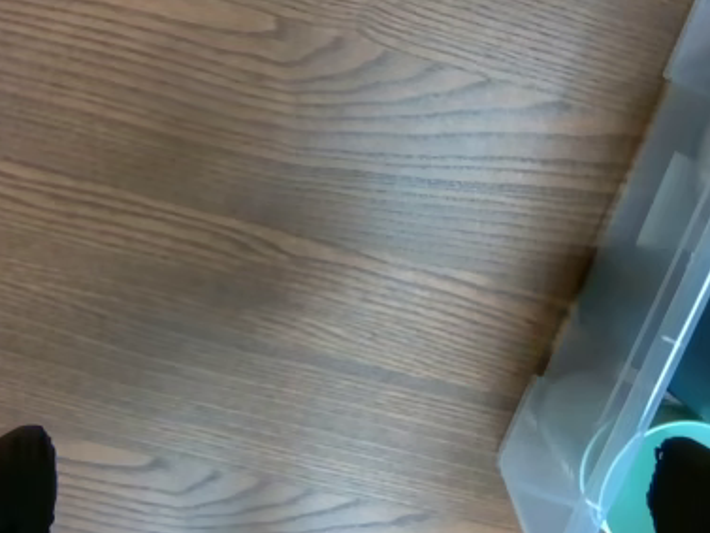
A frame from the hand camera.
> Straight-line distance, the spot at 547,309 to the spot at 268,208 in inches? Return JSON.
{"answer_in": 7.5}
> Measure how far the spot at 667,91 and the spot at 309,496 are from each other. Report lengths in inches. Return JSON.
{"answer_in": 13.7}
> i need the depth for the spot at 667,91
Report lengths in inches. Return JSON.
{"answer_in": 14.7}
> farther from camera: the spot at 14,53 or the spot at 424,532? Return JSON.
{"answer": "spot at 424,532"}
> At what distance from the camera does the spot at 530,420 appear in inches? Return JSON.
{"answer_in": 15.5}
